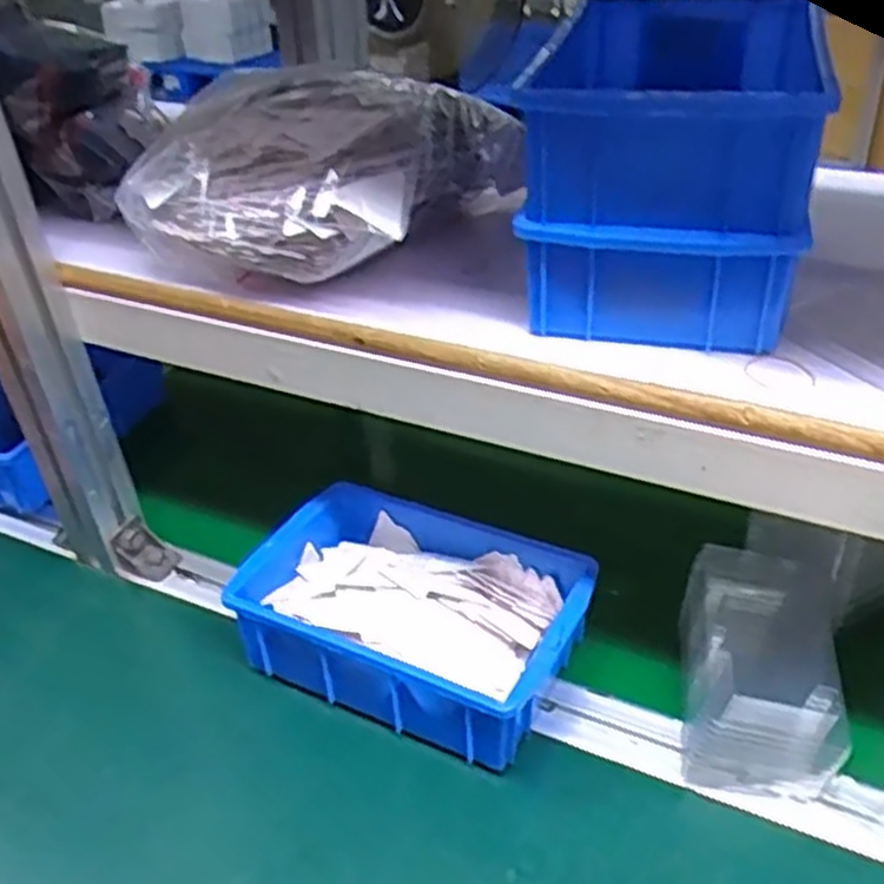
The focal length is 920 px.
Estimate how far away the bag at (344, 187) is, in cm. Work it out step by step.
Edges: (172, 120), (516, 190)
Actual size ≈ 20.5 cm
Apparent size = √((516 − 172)² + (190 − 120)²) = 351 px
Depth = focal length × actual size / apparent size = 920 × 20.5 / 351 = 53.7 cm
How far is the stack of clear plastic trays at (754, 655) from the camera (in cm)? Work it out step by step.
Edges: (762, 553), (767, 793)
Actual size ≈ 14.1 cm
Apparent size = √((767 − 762)² + (793 − 553)²) = 240 px
Depth = focal length × actual size / apparent size = 920 × 14.1 / 240 = 54.0 cm
